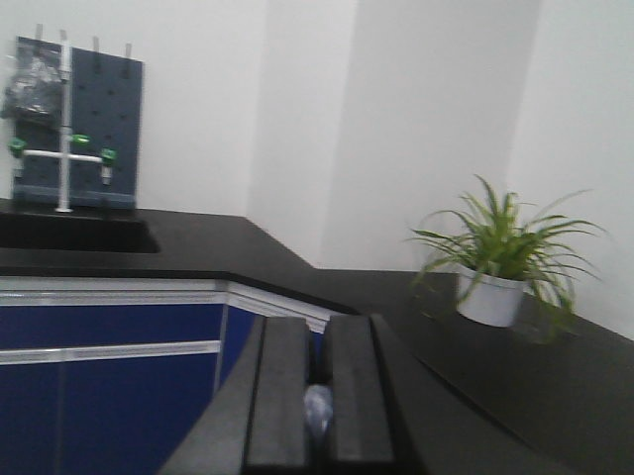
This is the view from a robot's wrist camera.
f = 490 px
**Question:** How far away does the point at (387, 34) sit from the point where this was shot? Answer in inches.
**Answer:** about 54.1 inches

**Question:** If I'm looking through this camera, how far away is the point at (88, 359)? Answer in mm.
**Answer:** about 1208 millimeters

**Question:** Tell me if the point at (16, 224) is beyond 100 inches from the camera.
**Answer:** no

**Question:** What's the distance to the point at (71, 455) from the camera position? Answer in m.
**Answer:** about 1.237 meters

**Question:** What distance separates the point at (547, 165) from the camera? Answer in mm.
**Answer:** about 1531 millimeters

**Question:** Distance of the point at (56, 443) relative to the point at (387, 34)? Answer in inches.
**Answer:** about 54.3 inches

